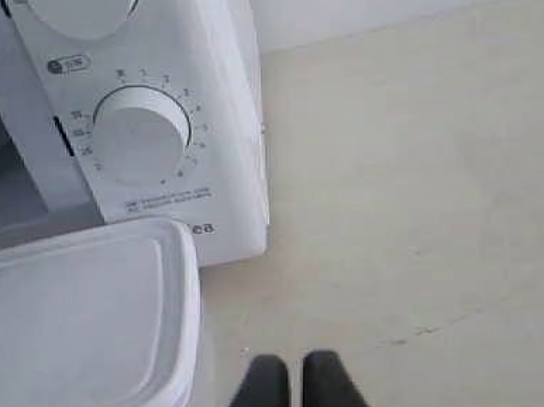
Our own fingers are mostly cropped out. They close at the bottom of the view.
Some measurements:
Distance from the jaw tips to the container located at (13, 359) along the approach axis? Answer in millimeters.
168 millimetres
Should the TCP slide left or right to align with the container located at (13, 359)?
left
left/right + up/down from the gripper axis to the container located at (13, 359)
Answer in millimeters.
121 millimetres to the left, 95 millimetres down
